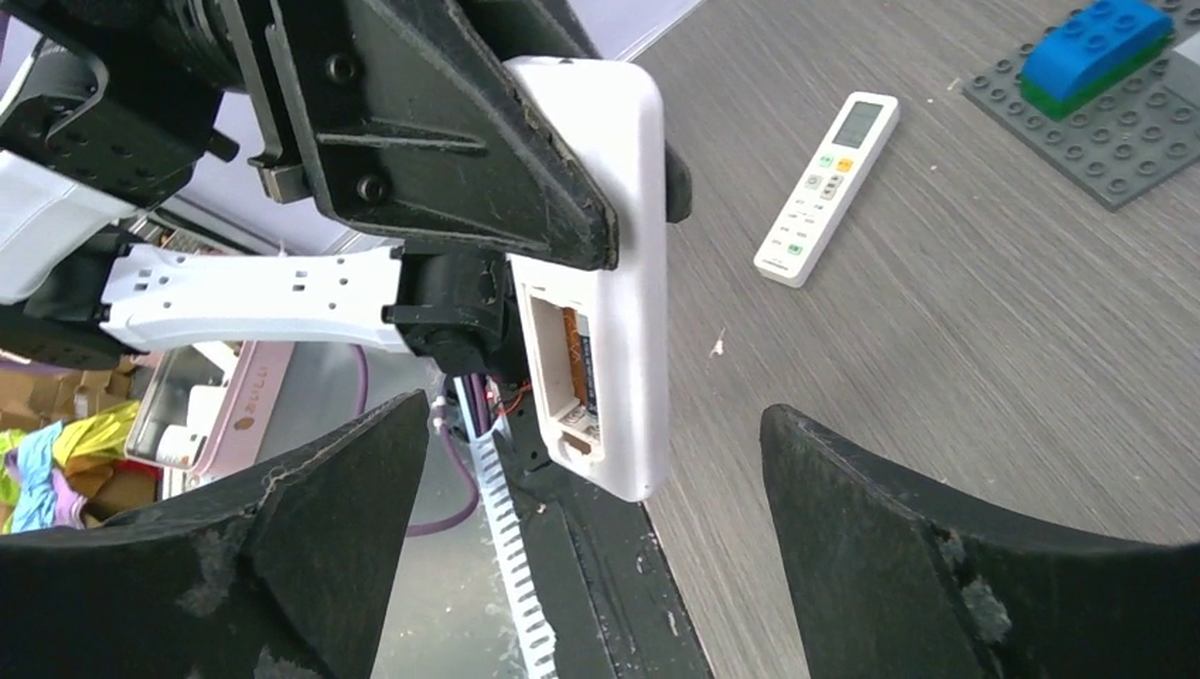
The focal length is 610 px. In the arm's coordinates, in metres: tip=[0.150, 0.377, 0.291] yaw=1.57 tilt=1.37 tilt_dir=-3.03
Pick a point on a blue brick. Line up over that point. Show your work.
Blue brick: pixel (1073, 67)
Where the gripper would land: (652, 446)
Offset right in the image ~ 0.185 m
Offset up in the image ~ 0.241 m
Image right, in the arm's axes = (cos(yaw), sin(yaw)) = (cos(1.57), sin(1.57)) = (0.001, 1.000)
Image up, in the arm's axes = (-sin(yaw), cos(yaw)) = (-1.000, 0.001)
Move = offset right * image right + offset up * image up = 0.185 * (0.001, 1.000) + 0.241 * (-1.000, 0.001) = (-0.241, 0.185) m
Goal = tip + move = (0.150, 0.377) + (-0.241, 0.185) = (-0.091, 0.562) m
Length of the move = sqrt((-0.241)**2 + 0.185**2) = 0.304 m
Lined up already (within 0.02 m)? 0.304 >= 0.02, so no
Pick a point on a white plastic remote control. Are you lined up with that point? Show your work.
White plastic remote control: pixel (856, 137)
Where the gripper would land: (652, 446)
Offset right in the image ~ 0.068 m
Offset up in the image ~ 0.265 m
Image right, in the arm's axes = (cos(yaw), sin(yaw)) = (cos(1.57), sin(1.57)) = (0.001, 1.000)
Image up, in the arm's axes = (-sin(yaw), cos(yaw)) = (-1.000, 0.001)
Move = offset right * image right + offset up * image up = 0.068 * (0.001, 1.000) + 0.265 * (-1.000, 0.001) = (-0.265, 0.068) m
Goal = tip + move = (0.150, 0.377) + (-0.265, 0.068) = (-0.115, 0.445) m
Length of the move = sqrt((-0.265)**2 + 0.068**2) = 0.274 m
Lined up (within 0.02 m)? 0.274 >= 0.02, so no
